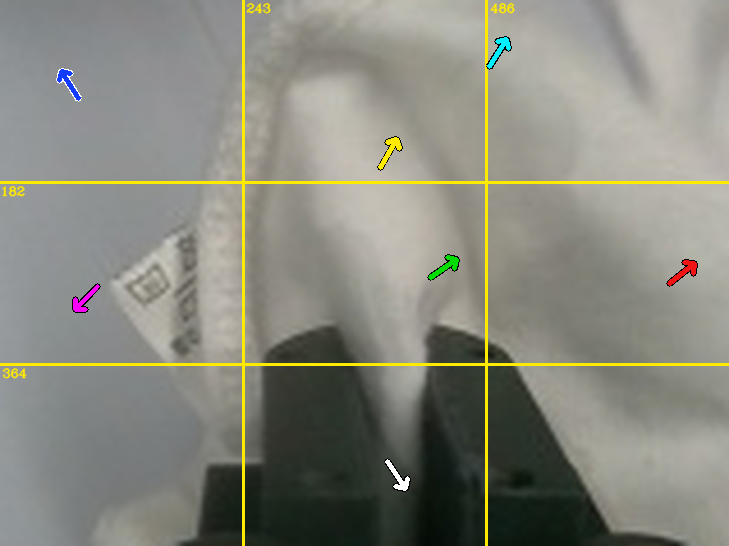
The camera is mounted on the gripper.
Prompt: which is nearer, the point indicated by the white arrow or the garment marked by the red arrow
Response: The point indicated by the white arrow.

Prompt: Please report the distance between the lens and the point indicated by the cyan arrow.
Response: 15.0 cm.

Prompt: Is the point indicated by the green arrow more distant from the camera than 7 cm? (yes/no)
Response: Yes.

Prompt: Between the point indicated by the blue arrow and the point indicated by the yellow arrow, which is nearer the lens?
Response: The point indicated by the yellow arrow.

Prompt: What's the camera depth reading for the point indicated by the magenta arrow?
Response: 17.1 cm.

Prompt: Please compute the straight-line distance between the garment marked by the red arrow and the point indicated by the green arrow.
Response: 3.2 cm.

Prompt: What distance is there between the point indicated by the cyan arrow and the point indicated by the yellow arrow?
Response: 2.2 cm.

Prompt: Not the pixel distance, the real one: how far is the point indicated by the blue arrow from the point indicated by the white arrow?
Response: 13.7 cm.

